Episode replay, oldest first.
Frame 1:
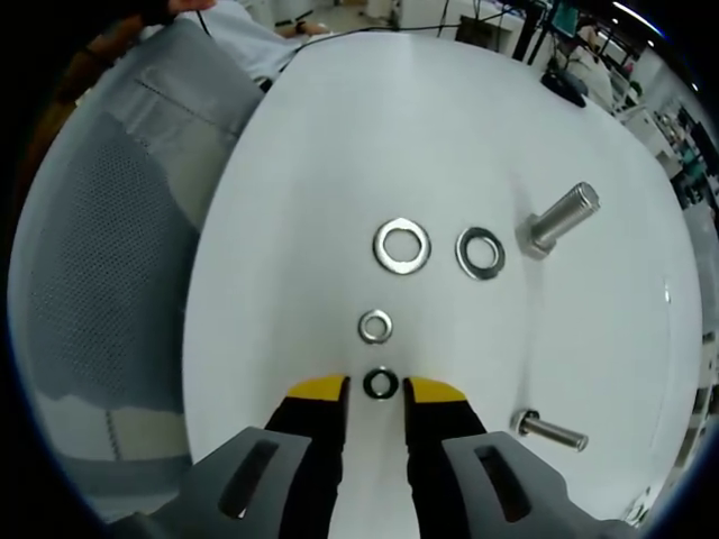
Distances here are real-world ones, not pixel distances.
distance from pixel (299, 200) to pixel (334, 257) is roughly 5.0 cm
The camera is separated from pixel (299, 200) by 15.3 cm.
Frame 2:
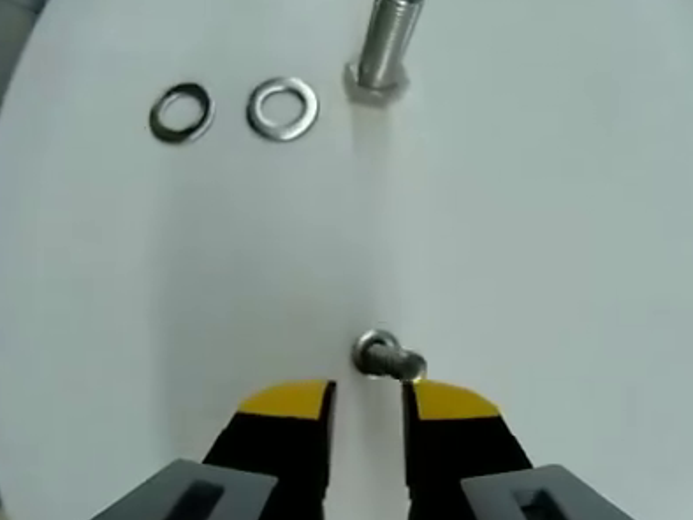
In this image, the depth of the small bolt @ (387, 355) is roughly 13.5 cm.
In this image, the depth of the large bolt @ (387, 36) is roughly 13.2 cm.
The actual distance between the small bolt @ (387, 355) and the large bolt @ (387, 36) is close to 12.7 cm.
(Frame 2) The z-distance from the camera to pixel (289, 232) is 16.1 cm.
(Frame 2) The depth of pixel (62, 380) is 13.7 cm.
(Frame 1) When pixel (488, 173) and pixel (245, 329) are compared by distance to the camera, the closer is pixel (245, 329).
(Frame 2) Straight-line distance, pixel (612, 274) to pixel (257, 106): 21.7 cm.
